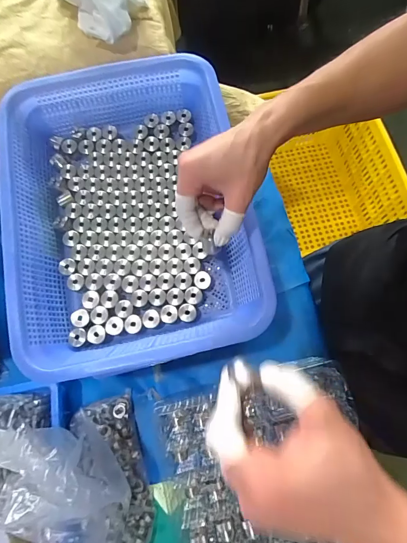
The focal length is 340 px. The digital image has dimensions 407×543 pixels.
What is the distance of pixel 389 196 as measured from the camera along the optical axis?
87.2 centimetres

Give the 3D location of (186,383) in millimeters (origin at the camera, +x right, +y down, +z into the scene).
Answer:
(-25, 166, 507)

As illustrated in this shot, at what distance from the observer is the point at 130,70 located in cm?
41.8

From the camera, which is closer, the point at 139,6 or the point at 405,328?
the point at 405,328

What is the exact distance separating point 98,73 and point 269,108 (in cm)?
24.6

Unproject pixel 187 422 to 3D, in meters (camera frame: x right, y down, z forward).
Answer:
(-0.021, 0.203, 0.458)

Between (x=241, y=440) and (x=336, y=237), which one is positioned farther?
(x=336, y=237)

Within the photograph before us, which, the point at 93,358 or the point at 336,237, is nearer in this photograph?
the point at 93,358

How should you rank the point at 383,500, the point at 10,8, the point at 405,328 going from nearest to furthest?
the point at 383,500, the point at 405,328, the point at 10,8

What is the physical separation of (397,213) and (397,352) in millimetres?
654

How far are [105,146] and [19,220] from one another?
157mm

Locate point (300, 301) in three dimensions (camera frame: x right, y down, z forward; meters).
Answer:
(0.157, 0.048, 0.540)

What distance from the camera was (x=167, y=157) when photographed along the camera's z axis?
459 millimetres

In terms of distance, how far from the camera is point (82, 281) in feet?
1.370

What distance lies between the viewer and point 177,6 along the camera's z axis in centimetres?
105.7

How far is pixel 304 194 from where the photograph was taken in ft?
3.548

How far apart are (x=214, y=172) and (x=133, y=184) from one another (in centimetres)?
19.0

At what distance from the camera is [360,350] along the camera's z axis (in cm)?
36.5

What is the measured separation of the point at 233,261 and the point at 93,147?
0.821ft

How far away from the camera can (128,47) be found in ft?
1.614

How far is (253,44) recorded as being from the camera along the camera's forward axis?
1318 mm

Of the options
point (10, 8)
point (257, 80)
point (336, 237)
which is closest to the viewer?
point (10, 8)

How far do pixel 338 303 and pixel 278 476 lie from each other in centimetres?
26.6
